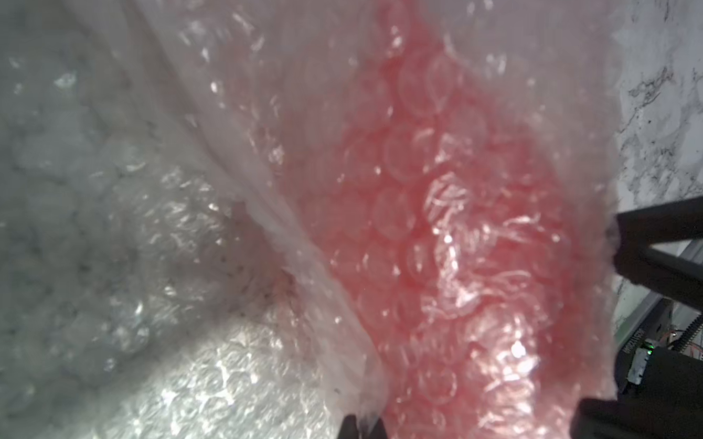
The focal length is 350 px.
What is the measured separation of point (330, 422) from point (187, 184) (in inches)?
4.29

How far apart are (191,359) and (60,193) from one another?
5.8 centimetres

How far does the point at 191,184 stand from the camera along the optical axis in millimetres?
105

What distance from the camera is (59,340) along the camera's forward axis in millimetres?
92

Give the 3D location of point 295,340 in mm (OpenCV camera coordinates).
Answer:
(-21, 44, 133)

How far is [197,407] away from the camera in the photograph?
115mm

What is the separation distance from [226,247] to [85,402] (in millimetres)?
55

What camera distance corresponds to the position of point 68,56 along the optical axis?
0.283ft

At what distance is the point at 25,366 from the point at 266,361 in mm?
66

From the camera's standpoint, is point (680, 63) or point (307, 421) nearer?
point (307, 421)

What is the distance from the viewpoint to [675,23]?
30.9cm

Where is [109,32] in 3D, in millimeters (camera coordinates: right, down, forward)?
(-59, -43, 89)

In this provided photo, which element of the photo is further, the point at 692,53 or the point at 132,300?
the point at 692,53

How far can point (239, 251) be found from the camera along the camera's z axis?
0.382 feet

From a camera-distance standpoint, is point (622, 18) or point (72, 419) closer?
point (72, 419)

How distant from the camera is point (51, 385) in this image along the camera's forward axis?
93 mm

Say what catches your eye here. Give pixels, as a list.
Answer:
- red bowl [429,216]

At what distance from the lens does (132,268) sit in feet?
0.328
